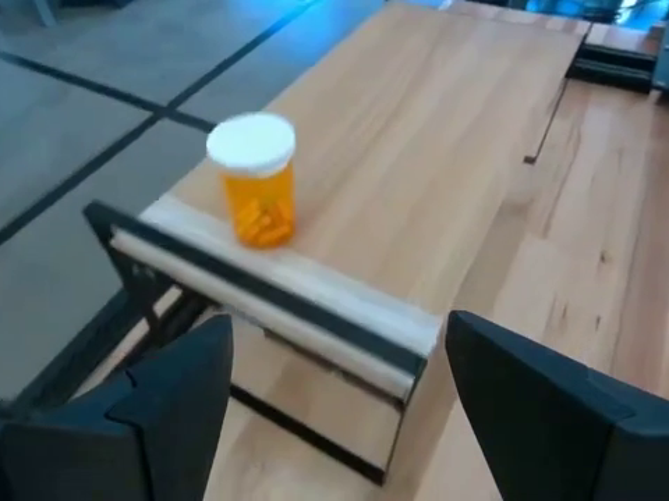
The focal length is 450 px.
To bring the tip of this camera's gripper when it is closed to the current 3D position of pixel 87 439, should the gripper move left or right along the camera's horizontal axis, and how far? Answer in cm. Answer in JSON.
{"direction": "left", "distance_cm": 2.7}

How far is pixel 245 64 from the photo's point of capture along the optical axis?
94.92 inches

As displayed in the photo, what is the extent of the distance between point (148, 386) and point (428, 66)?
1.336ft

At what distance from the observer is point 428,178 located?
0.311m

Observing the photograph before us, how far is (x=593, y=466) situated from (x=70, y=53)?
3.159 meters

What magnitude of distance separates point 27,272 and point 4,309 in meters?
0.159

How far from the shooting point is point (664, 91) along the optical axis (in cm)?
62.4

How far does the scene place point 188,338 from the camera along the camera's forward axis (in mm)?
87

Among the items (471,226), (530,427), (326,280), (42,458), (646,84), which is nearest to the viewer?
(42,458)

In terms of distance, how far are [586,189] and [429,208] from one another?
1.046 feet

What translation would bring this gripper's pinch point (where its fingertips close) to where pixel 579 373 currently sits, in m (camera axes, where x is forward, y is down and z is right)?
(-0.035, 0.000, 0.038)

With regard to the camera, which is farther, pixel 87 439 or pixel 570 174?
pixel 570 174

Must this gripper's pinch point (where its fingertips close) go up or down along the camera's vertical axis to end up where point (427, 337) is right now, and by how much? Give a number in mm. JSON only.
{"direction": "down", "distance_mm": 24}

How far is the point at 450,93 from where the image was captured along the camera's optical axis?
38.0 centimetres

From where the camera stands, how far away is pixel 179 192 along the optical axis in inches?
11.82

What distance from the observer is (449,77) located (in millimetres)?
398

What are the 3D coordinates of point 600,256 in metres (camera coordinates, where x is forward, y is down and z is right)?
(0.458, 0.006, 0.257)

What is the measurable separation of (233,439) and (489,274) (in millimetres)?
276

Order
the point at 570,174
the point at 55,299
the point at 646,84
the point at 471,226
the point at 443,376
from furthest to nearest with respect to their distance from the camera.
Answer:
the point at 55,299 → the point at 646,84 → the point at 570,174 → the point at 443,376 → the point at 471,226

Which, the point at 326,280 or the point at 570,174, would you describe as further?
the point at 570,174

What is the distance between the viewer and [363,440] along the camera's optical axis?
339 millimetres

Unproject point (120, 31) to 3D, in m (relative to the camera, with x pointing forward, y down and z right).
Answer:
(2.692, -1.364, -1.329)

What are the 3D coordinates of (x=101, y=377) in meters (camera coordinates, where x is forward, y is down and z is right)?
(0.349, 0.104, -0.190)

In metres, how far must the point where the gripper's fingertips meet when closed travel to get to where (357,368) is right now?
0.116

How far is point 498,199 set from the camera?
0.298 metres

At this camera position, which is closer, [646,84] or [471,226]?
[471,226]

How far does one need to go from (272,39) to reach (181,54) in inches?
20.76
